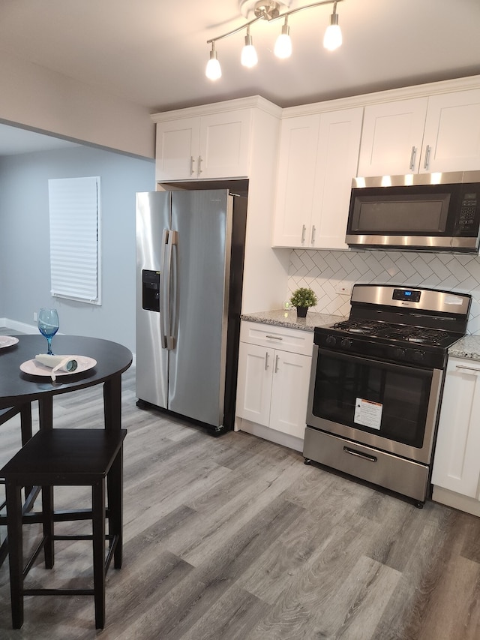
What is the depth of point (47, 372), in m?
1.456
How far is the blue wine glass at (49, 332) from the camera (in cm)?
160.4
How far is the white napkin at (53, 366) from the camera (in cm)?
142.8
